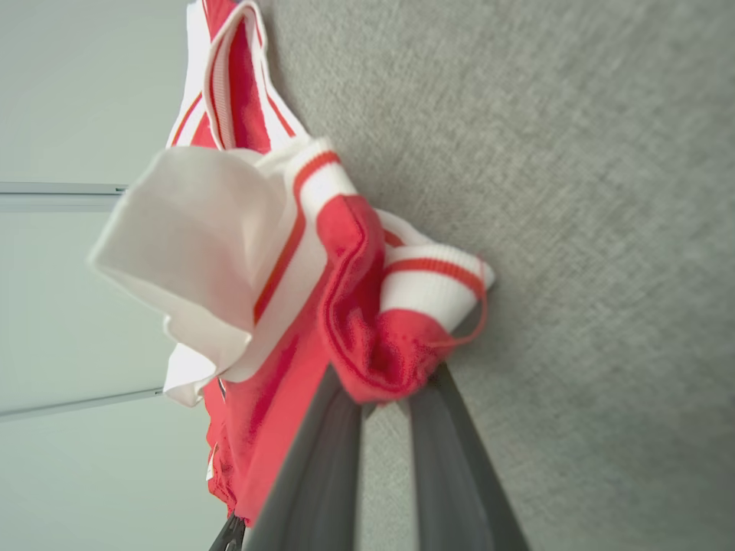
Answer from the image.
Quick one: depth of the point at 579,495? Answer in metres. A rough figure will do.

0.07

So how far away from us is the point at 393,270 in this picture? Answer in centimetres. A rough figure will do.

8

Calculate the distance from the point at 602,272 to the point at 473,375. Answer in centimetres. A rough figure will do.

4

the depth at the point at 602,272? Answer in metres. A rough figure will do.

0.06

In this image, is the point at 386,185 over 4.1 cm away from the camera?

Yes

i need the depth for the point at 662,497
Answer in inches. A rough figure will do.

2

